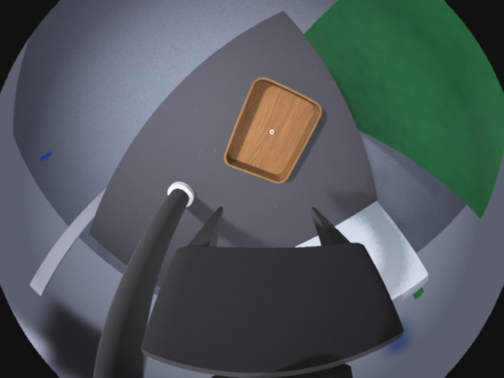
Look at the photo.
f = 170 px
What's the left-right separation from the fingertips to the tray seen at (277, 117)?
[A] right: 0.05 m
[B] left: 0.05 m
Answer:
A
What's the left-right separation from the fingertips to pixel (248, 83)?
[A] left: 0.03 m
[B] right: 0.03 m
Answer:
A
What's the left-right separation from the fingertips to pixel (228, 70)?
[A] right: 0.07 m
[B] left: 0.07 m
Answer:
B
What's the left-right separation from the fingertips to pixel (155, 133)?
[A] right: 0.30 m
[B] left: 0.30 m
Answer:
B
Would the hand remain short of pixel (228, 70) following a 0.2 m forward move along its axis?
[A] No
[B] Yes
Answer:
B
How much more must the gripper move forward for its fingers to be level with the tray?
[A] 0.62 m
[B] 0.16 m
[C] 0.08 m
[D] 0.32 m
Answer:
D
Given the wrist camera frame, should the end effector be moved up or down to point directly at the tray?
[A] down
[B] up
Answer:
B
